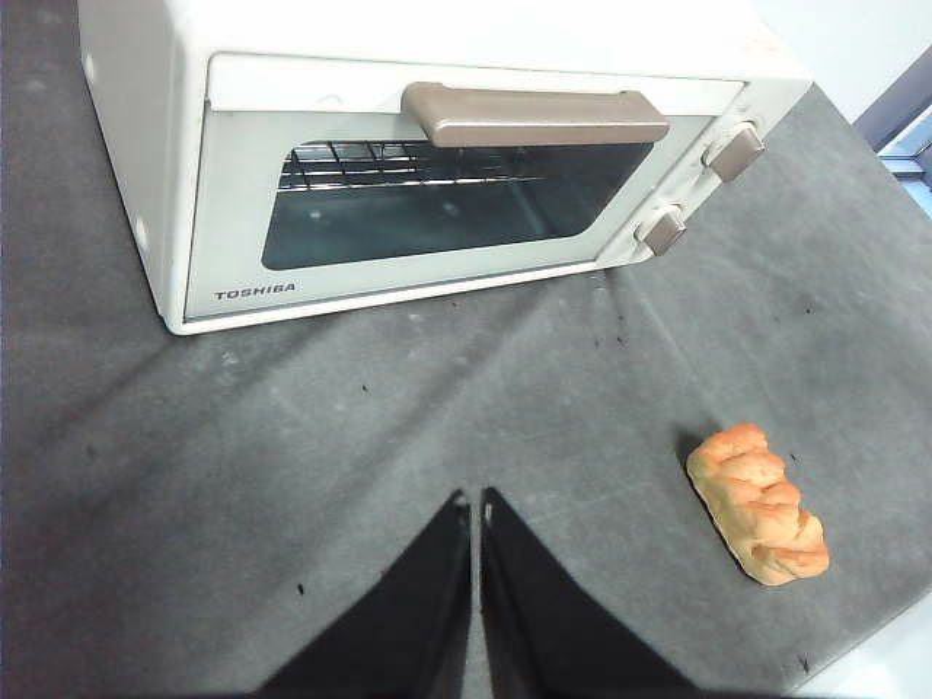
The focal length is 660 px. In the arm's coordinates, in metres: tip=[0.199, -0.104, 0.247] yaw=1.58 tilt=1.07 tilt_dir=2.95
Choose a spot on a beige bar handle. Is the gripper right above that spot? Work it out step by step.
Beige bar handle: pixel (532, 115)
Spot straight below the gripper: below the picture
Error right in the picture: about 0.034 m
Error up in the picture: about 0.188 m
Picture right, in the arm's axes = (cos(yaw), sin(yaw)) = (cos(1.58), sin(1.58)) = (-0.009, 1.000)
Picture up, in the arm's axes = (-sin(yaw), cos(yaw)) = (-1.000, -0.009)
Move = error right * picture right + error up * picture up = 0.034 * (-0.009, 1.000) + 0.188 * (-1.000, -0.009) = (-0.188, 0.032) m
Goal = tip + move = (0.199, -0.104) + (-0.188, 0.032) = (0.011, -0.072) m
Distance to move = sqrt((-0.188)^2 + 0.032^2) = 0.191 m
Lined up (within 0.02 m)? 0.191 >= 0.02, so no
